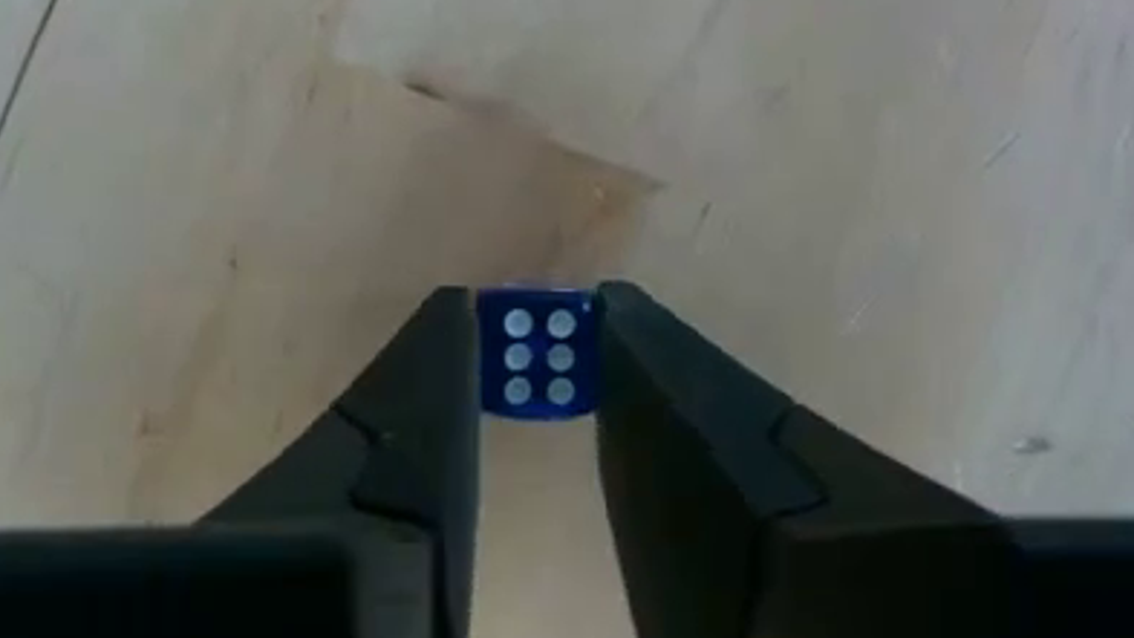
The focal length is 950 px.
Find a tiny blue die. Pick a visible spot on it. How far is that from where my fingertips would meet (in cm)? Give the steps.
Where the fingertips would meet: pixel (553, 341), depth ≈ 10.9 cm
Tiny blue die: pixel (541, 324), depth ≈ 10.5 cm
Forward = object depth − fingertip depth = 10.5 − 10.9 = -0.4 cm
Right of the fingertips ≈ -0.2 cm
Down from the fingertips ≈ -0.3 cm
Distance = √(forward² + right² + down²) = √((-0.4)² + (-0.2)² + (-0.3)²) = 0.5 cm
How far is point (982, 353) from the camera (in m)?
0.112
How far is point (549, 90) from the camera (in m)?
0.115
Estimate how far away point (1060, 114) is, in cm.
11.4
